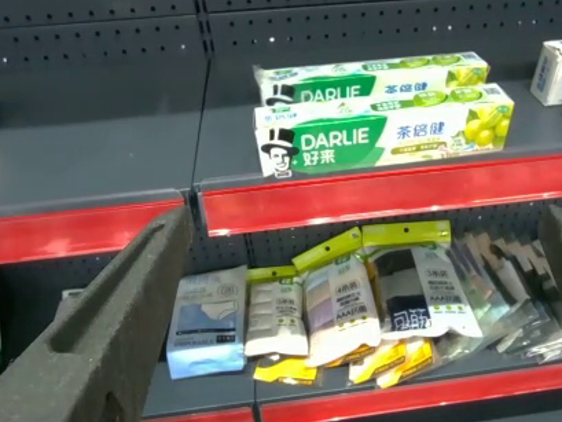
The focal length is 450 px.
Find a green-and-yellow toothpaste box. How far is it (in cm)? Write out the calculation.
Position in the image: (319, 136)
Edges: (258, 143), (511, 117)
Size in pixels = √((511 - 258)² + (143 - 117)²) = 254 px
Real size ≈ 22.3 cm
Distance = focal length · real size / size in pixels = 450 · 22.3 / 254 = 39.5 cm
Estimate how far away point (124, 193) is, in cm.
39.0
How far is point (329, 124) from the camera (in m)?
0.377
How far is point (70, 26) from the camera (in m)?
0.543
